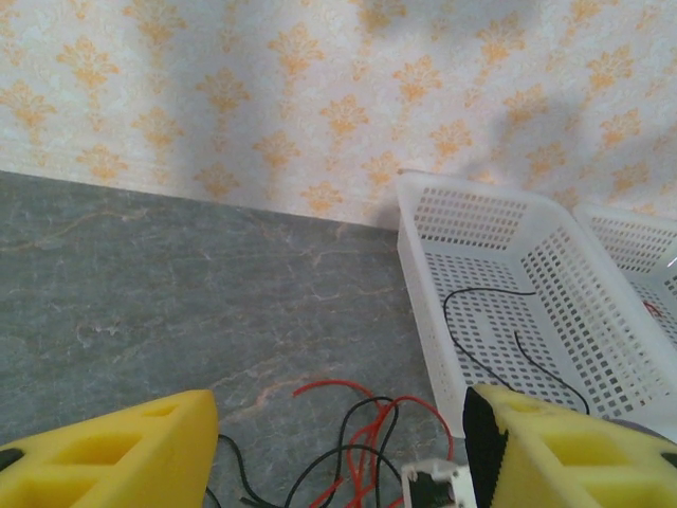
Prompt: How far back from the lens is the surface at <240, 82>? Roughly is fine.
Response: 18 in

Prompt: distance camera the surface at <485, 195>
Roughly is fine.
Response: 23 in

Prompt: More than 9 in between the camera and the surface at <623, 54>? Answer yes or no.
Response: Yes

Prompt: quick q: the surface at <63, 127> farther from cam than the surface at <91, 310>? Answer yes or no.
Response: Yes

